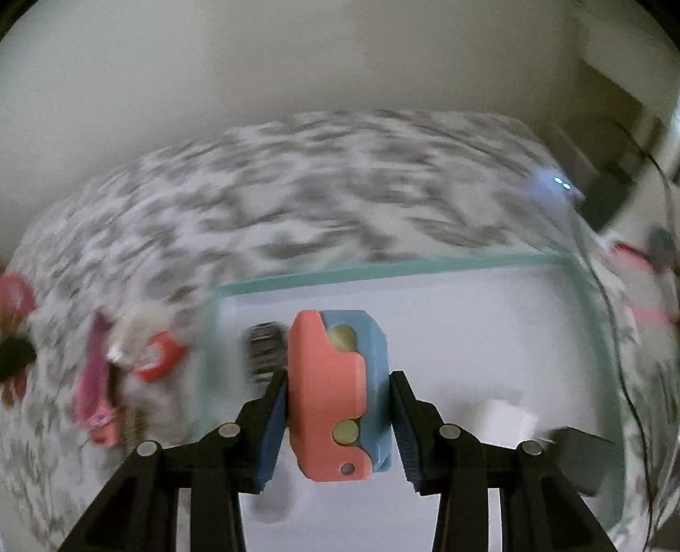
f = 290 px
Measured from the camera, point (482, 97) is 14.8 inches away.
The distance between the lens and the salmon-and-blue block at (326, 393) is 3.8 inches.
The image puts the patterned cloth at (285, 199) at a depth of 11.0 inches.
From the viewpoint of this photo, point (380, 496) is 5.3 inches away.
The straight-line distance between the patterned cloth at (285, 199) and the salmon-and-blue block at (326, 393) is 8.9 inches.
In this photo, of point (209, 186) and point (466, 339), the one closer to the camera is point (466, 339).
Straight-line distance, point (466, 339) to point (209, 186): 12.8 inches.
